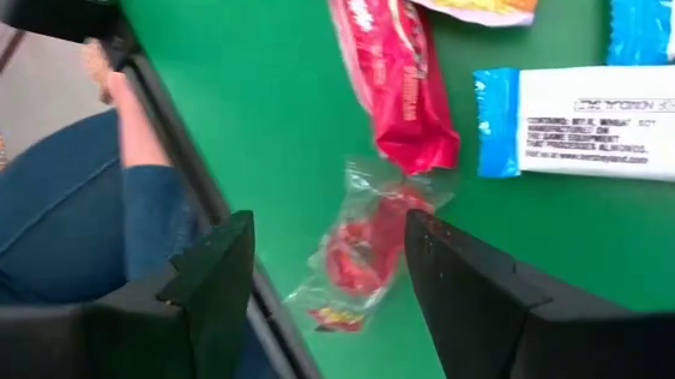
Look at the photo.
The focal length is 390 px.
Question: Please give the horizontal and the vertical move that line up the jaws with the longer red candy seen at <396, 67>. [centimetres] Reply in plain English.
Answer: Roughly 2.0cm right and 4.1cm up.

Question: how far is the longer red candy seen at <396, 67> in front of gripper along the direction its pointing
[centimetres] Reply in plain English.
Answer: Looks like 2.7cm.

